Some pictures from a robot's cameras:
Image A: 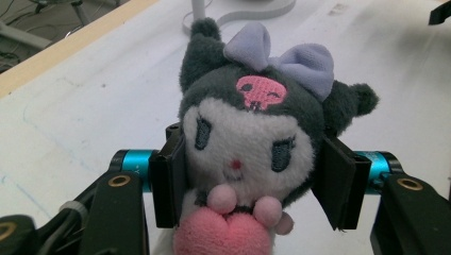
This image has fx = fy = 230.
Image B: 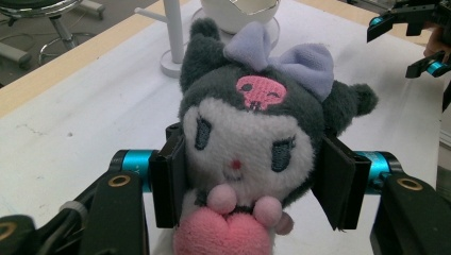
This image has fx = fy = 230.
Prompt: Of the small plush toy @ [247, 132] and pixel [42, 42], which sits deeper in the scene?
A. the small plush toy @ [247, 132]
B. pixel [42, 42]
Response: B

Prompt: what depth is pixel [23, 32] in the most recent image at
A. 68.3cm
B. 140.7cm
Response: B

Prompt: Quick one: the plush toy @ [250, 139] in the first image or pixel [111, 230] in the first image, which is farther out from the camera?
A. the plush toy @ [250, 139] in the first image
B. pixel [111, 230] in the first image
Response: A

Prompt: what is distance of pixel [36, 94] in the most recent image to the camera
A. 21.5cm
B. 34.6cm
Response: B

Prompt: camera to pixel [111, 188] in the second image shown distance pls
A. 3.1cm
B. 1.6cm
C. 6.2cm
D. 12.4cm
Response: C

